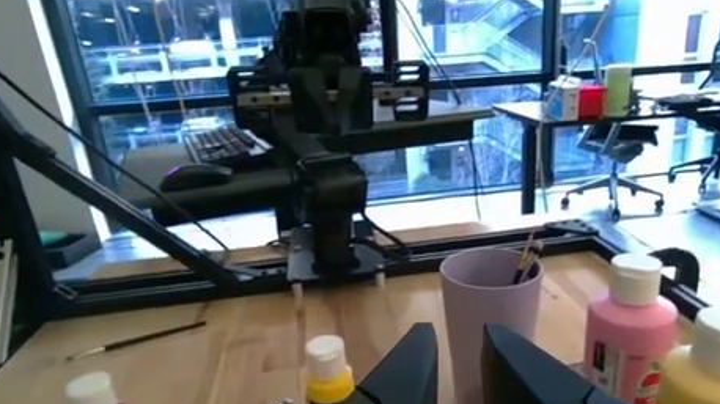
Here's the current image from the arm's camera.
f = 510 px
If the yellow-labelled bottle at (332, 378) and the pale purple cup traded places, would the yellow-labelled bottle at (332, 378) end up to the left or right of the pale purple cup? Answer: right
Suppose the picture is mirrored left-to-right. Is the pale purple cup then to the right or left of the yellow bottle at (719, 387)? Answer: right
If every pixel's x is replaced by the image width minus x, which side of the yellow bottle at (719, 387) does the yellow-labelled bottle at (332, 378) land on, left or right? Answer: right
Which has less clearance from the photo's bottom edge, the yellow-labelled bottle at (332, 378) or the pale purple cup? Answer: the yellow-labelled bottle
